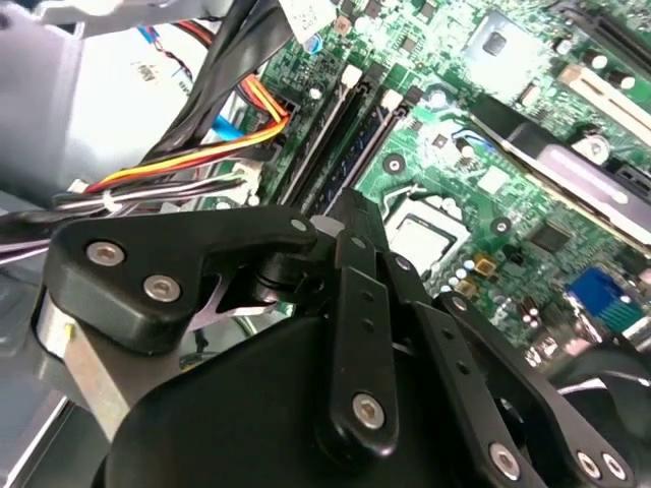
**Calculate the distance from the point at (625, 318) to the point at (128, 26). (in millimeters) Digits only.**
273

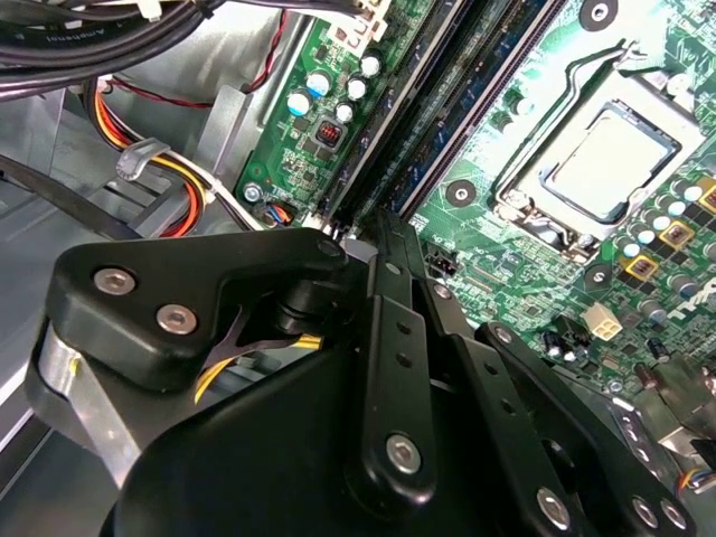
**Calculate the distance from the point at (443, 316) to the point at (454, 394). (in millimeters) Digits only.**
27

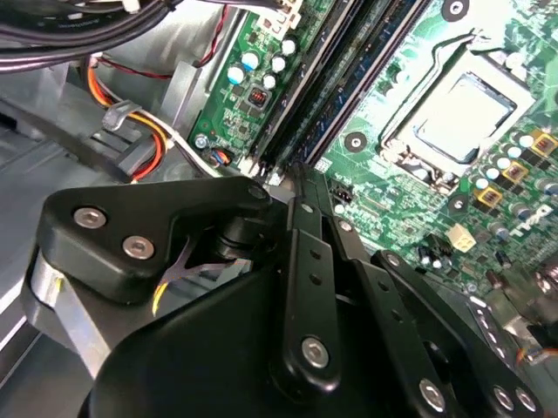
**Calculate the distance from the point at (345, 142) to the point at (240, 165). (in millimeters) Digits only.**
61

